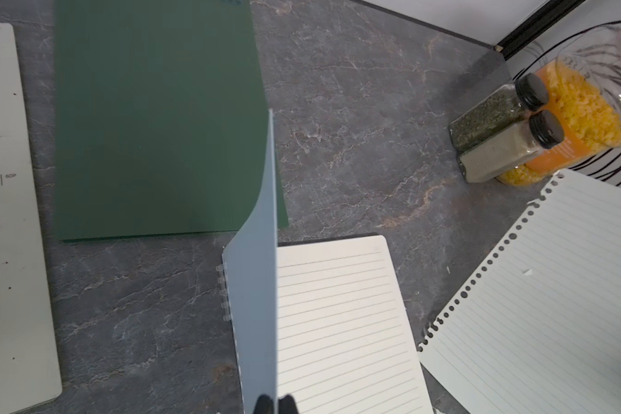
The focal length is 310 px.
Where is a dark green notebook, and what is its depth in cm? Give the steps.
Pixel: (162, 106)
Edge pixels: (56, 97), (264, 98)
Size in the image = √((264 − 56)² + (98 − 97)²) = 208 px
Physical size ≈ 18.6 cm
Depth = focal length × physical size ÷ size in the image = 310 × 18.6 ÷ 208 = 27.7 cm
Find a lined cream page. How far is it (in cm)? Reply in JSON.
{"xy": [350, 372], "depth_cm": 28.3}
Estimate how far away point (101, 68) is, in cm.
26.6
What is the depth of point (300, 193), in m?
0.318
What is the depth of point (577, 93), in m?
0.371
